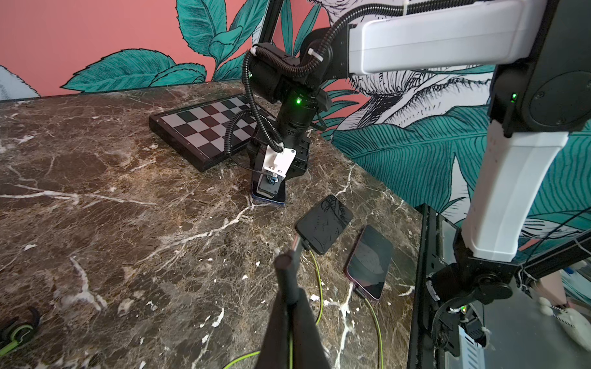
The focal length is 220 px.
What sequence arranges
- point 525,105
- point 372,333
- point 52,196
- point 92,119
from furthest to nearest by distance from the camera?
point 92,119 → point 372,333 → point 52,196 → point 525,105

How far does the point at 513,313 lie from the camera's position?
20.57 inches

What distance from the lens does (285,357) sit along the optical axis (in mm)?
64

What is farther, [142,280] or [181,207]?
[181,207]

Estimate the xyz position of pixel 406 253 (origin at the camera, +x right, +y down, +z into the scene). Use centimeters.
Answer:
(25.0, 14.5, 50.7)

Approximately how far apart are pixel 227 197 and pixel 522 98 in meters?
0.411

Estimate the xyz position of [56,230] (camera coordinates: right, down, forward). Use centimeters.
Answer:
(-28.5, 5.1, 25.7)

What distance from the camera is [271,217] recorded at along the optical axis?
0.407 meters

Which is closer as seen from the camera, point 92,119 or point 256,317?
point 256,317

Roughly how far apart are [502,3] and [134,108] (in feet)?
1.906

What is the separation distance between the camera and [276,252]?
36.6cm

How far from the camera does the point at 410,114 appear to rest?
24.55 inches

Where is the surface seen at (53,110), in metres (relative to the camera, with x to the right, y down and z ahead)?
(-0.408, -0.118, 0.356)

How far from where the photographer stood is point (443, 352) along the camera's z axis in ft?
1.236

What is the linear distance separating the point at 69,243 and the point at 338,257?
385 millimetres

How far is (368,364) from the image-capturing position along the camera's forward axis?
0.314 meters

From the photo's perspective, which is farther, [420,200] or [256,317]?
[420,200]

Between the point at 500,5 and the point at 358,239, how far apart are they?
37.8 cm

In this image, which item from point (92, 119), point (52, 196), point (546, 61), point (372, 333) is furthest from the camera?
point (92, 119)

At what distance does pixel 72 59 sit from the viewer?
0.394m

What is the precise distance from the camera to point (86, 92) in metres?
0.441

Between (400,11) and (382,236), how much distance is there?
0.389 metres

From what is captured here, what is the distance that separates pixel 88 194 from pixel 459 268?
0.590m
